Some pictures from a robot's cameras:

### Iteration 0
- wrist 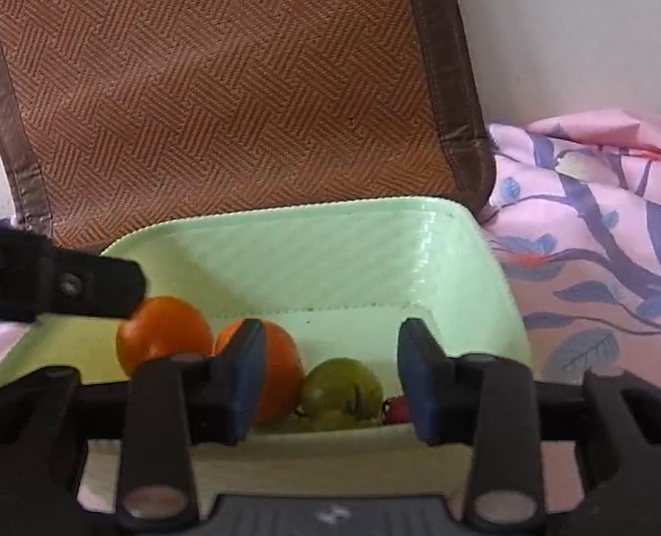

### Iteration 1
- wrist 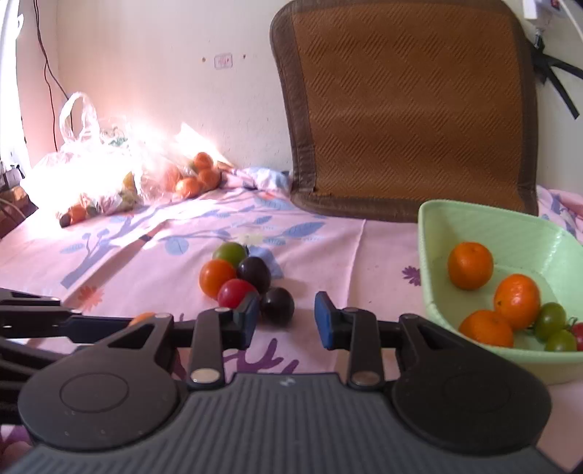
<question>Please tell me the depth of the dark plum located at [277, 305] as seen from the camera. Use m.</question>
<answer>0.169 m</answer>
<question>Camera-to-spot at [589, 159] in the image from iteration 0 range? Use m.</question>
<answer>0.404 m</answer>
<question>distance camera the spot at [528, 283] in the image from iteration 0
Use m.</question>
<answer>0.295 m</answer>
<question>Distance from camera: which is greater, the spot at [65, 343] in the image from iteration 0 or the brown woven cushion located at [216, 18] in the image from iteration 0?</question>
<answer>the brown woven cushion located at [216, 18] in the image from iteration 0</answer>
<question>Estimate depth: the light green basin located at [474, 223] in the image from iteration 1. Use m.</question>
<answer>0.208 m</answer>
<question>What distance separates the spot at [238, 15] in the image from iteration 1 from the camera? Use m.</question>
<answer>0.321 m</answer>
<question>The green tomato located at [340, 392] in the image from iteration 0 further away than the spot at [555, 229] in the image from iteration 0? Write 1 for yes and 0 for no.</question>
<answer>0</answer>
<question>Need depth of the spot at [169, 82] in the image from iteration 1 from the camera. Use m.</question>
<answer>0.416 m</answer>
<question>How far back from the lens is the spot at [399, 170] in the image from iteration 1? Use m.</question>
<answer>0.359 m</answer>
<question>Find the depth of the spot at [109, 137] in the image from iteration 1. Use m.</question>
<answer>0.396 m</answer>
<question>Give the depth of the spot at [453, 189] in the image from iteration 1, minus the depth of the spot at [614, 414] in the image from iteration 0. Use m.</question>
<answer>0.252 m</answer>
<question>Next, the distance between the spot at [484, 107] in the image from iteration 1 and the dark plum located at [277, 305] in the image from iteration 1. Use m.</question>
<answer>0.361 m</answer>
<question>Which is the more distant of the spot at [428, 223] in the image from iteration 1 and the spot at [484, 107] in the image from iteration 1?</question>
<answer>the spot at [484, 107] in the image from iteration 1</answer>
